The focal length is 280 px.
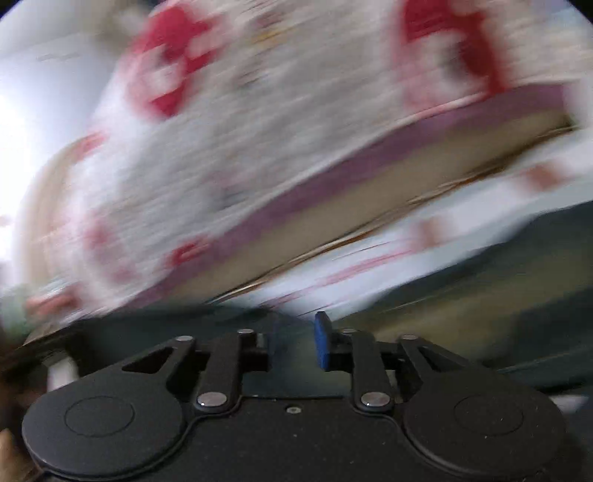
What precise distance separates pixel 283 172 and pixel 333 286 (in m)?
0.20

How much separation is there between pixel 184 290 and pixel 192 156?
1.270 ft

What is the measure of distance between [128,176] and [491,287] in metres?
0.68

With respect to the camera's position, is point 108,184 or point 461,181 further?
point 108,184

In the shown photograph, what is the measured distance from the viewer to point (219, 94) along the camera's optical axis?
377mm

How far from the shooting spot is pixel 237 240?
0.56 m

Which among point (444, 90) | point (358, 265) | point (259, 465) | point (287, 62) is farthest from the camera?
point (358, 265)

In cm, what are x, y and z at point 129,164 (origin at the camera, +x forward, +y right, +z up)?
(50.1, -36.4, 19.8)

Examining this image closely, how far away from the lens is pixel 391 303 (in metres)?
0.31

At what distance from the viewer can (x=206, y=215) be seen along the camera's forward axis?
0.54m

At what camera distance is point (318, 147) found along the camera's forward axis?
404 mm

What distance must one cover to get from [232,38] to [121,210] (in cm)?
48.1

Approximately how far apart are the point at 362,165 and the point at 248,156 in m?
0.19

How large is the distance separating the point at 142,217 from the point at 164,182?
135 mm

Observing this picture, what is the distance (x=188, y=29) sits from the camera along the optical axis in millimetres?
320

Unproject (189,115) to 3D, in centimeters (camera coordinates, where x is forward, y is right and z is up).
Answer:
(40.9, -18.5, 24.1)

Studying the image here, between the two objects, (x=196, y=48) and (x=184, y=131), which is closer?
(x=196, y=48)

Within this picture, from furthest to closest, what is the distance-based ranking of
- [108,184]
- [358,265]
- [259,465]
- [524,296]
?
[108,184]
[358,265]
[524,296]
[259,465]

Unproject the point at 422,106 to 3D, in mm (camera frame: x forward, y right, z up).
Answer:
(313, 175, 205)

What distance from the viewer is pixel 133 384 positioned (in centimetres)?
5.6

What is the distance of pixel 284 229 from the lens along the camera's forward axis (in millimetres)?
523

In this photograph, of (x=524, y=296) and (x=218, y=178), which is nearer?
(x=524, y=296)

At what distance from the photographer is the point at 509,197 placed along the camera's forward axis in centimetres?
28.7
